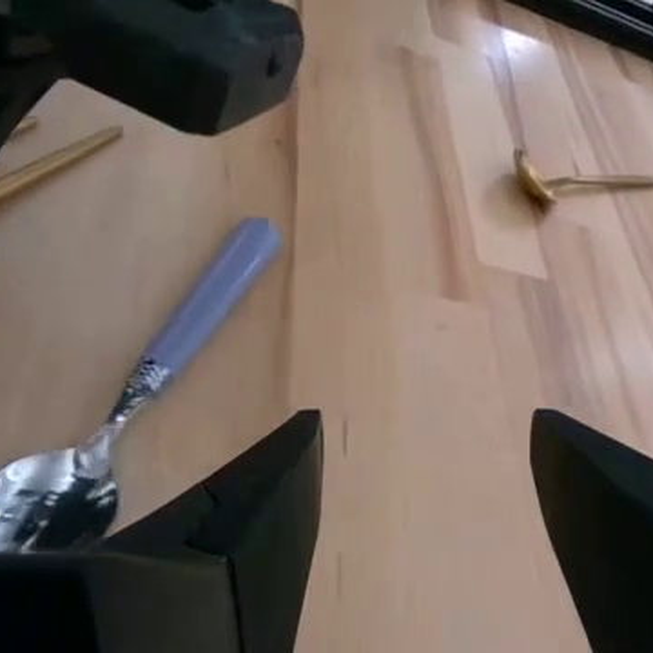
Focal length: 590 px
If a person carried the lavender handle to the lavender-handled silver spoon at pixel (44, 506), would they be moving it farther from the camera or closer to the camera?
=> closer
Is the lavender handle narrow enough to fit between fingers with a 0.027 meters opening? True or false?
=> true
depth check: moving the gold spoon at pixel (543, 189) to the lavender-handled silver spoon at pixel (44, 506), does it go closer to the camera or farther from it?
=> closer
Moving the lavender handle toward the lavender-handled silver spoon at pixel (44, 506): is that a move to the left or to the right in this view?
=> left
